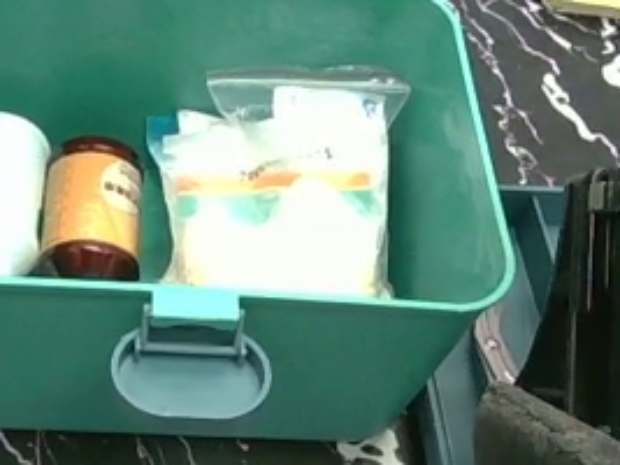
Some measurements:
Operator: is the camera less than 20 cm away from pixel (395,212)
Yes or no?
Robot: No
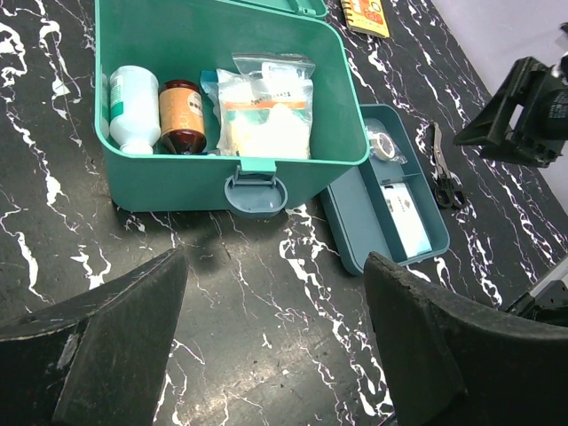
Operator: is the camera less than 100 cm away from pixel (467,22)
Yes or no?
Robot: Yes
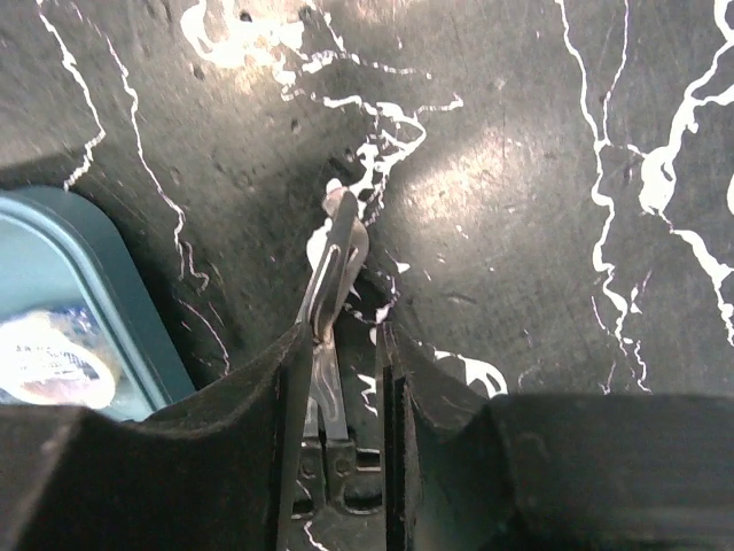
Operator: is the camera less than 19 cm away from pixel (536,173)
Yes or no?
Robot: Yes
